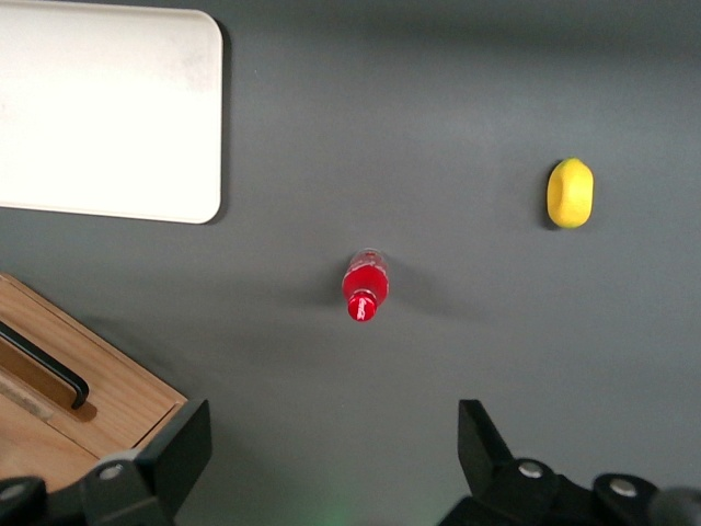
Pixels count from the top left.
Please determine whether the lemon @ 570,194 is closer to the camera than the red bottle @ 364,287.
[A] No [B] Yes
[A] No

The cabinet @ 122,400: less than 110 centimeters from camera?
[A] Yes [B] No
[A] Yes

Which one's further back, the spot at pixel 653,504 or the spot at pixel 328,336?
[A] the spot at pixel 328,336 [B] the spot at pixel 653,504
[A] the spot at pixel 328,336

